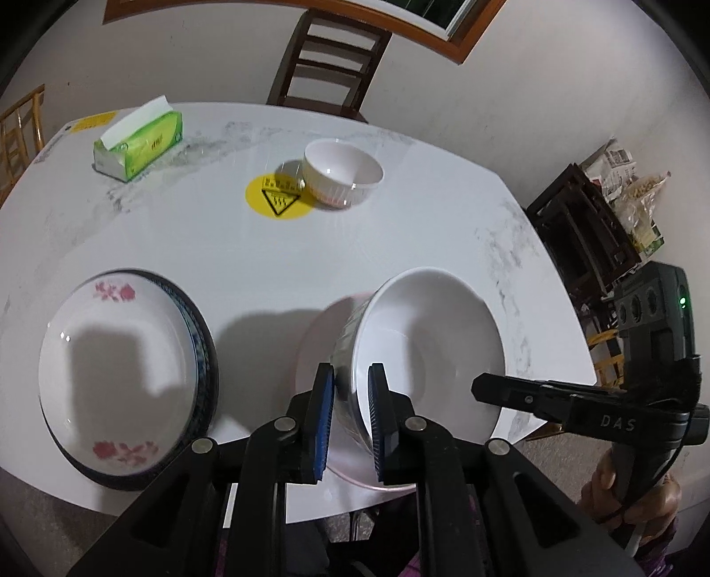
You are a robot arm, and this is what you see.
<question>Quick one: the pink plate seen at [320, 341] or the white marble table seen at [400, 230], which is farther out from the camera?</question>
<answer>the white marble table</answer>
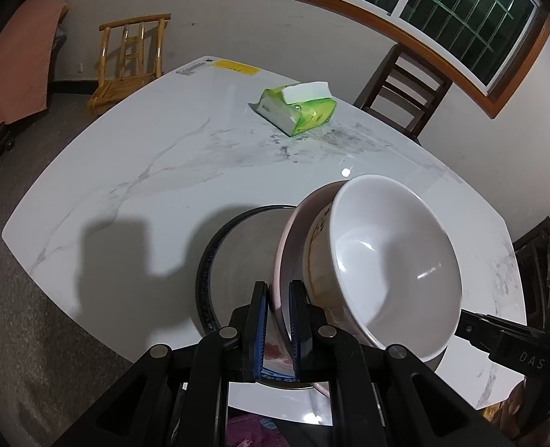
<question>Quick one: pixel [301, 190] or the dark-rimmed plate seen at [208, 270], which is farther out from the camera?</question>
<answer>pixel [301, 190]</answer>
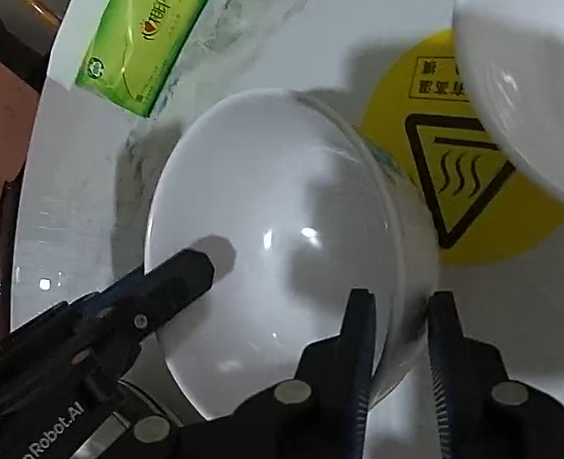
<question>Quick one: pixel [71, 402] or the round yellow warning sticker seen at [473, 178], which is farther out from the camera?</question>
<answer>the round yellow warning sticker seen at [473, 178]</answer>
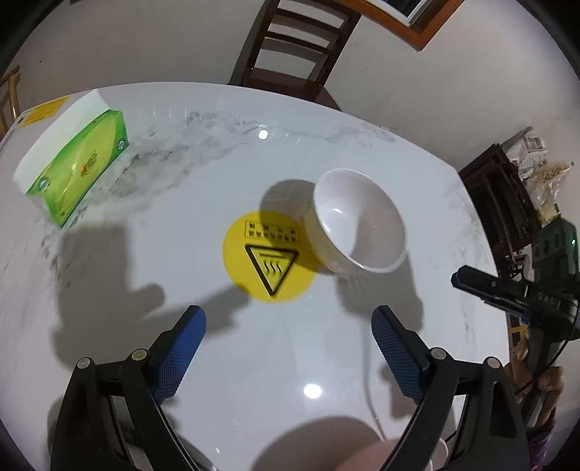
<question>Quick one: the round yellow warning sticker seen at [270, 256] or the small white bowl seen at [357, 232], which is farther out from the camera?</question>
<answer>the small white bowl</answer>
